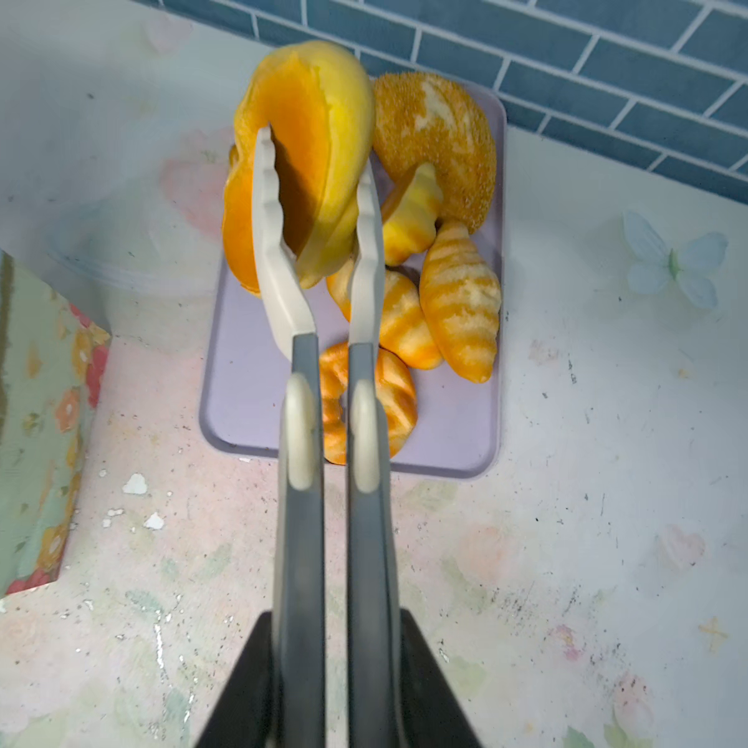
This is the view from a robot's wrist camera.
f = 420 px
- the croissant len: 13 centimetres
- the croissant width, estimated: 7 centimetres
